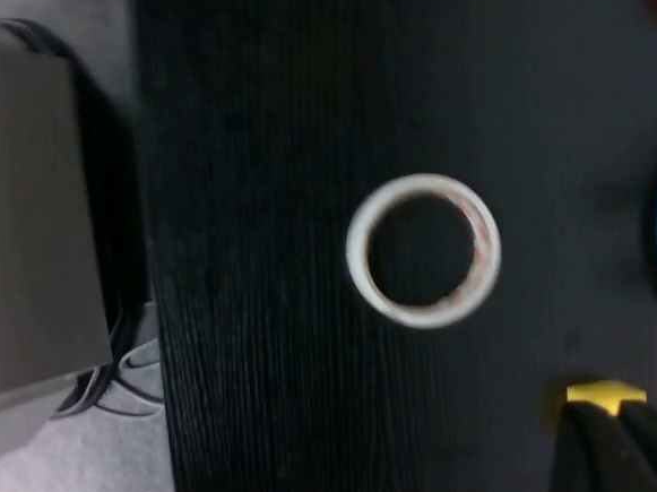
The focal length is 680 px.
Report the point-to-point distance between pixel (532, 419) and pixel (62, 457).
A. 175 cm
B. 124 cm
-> B. 124 cm
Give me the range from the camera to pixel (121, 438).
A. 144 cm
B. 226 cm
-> A. 144 cm
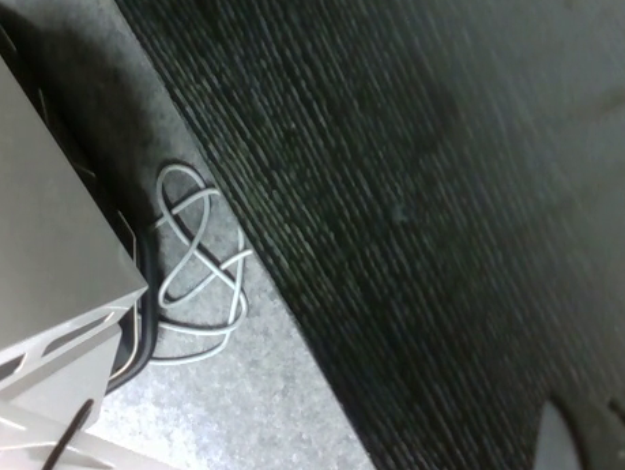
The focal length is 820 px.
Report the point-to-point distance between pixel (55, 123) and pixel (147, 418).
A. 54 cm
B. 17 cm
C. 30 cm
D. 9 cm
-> A. 54 cm
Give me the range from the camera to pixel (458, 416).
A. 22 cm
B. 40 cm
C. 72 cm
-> B. 40 cm
